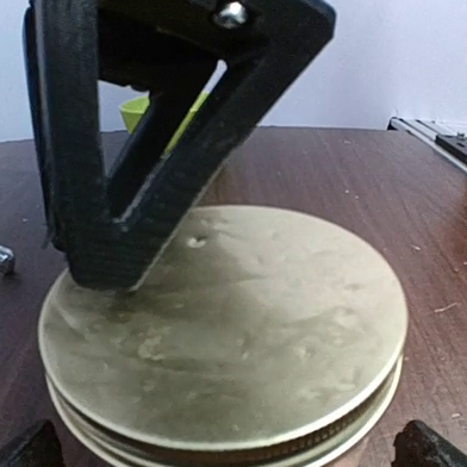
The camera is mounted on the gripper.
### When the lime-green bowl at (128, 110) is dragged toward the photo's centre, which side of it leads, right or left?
right

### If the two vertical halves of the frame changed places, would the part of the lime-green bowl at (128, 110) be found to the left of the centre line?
no

